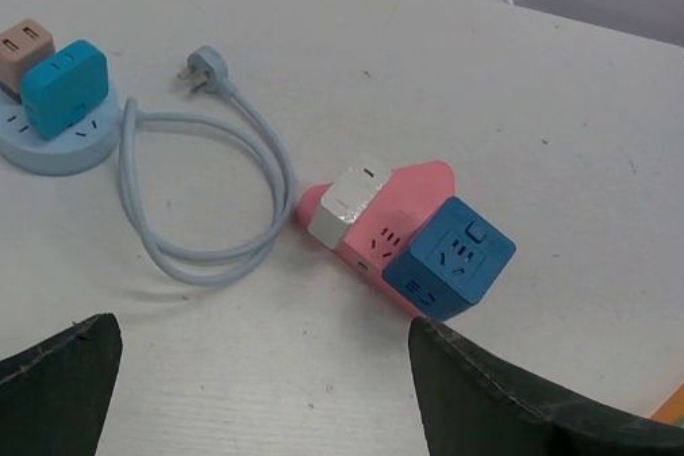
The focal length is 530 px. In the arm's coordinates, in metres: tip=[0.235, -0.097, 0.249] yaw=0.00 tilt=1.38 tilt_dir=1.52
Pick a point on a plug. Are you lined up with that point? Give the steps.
Plug: pixel (26, 43)
Going straight down, the gripper lands at: (177, 454)
Gap right in the image ≈ -0.141 m
Gap up in the image ≈ 0.259 m
Image right, in the arm's axes = (cos(yaw), sin(yaw)) = (cos(0.00), sin(0.00)) = (1.000, 0.000)
Image up, in the arm's axes = (-sin(yaw), cos(yaw)) = (0.000, 1.000)
Move = gap right × image right + gap up × image up = -0.141 × (1.000, 0.000) + 0.259 × (0.000, 1.000) = (-0.141, 0.259) m
Target = tip + move = (0.235, -0.097) + (-0.141, 0.259) = (0.094, 0.162) m
Distance to move = √((-0.141)² + 0.259²) = 0.295 m
Lined up (within 0.02 m)? 0.295 ≥ 0.02, so no
